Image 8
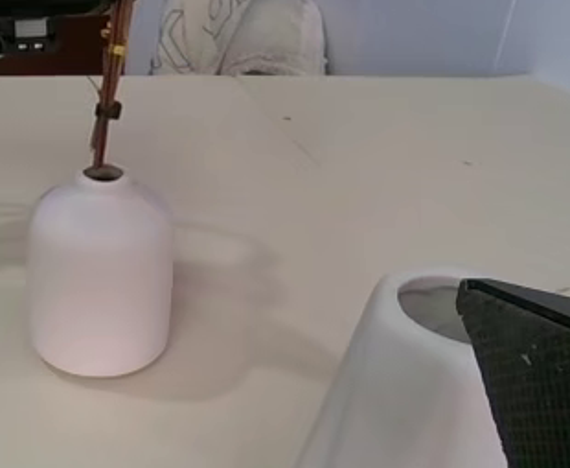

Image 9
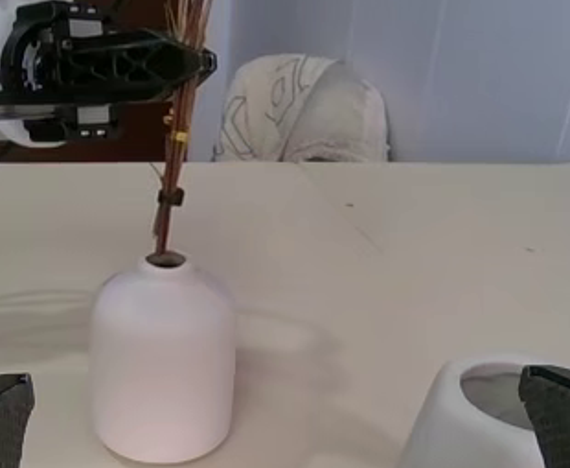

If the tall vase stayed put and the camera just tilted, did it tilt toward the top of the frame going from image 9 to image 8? no
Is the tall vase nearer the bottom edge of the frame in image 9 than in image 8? yes
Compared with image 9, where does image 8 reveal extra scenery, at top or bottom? bottom
